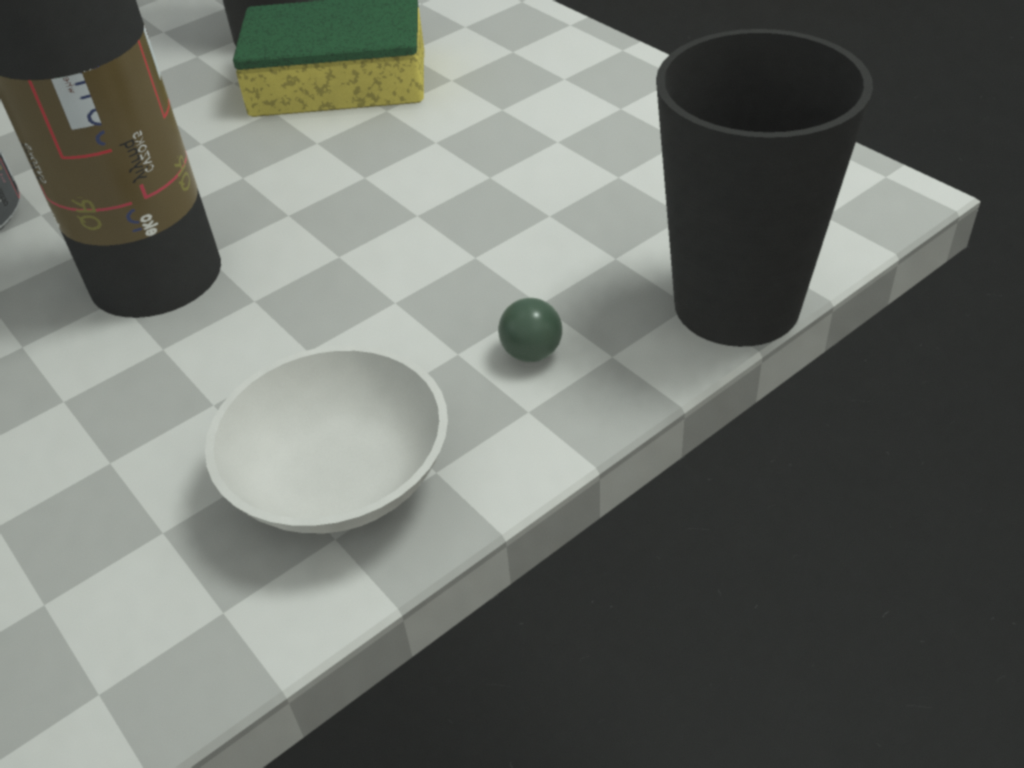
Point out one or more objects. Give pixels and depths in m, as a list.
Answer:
- sponge (330,56): 0.553 m
- ball (530,329): 0.410 m

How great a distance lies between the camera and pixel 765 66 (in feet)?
1.32

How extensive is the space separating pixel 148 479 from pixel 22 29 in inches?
6.52

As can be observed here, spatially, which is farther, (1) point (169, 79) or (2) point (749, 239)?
(1) point (169, 79)

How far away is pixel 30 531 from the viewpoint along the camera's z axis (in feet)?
1.26

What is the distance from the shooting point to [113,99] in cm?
39.7

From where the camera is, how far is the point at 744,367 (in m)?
0.42

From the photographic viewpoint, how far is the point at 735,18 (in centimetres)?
214.3

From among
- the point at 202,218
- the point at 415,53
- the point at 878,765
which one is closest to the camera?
the point at 202,218

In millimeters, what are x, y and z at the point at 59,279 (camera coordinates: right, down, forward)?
(-208, -48, 487)

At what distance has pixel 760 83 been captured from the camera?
40.7cm

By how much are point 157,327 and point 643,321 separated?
8.24 inches

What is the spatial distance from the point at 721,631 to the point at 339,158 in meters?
0.79

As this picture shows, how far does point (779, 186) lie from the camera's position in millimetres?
361

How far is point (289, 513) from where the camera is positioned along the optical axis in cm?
37.3

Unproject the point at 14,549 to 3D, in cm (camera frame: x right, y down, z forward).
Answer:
(-17.8, 5.9, 37.8)

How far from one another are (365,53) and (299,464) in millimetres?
259

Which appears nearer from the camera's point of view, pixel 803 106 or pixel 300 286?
pixel 803 106
